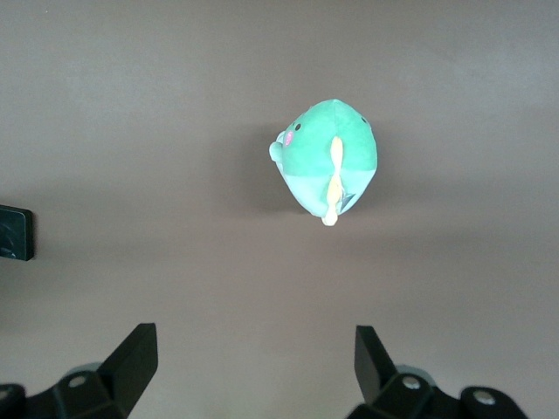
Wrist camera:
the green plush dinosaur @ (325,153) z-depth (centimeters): 33
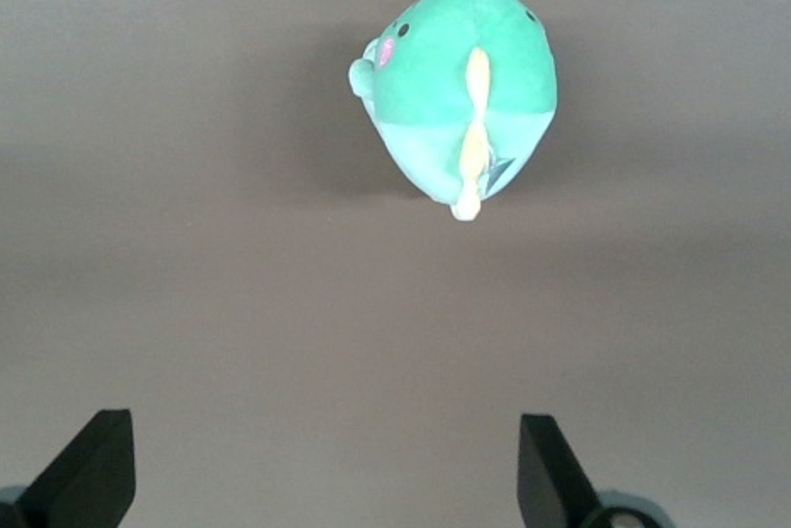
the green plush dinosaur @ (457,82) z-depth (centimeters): 34
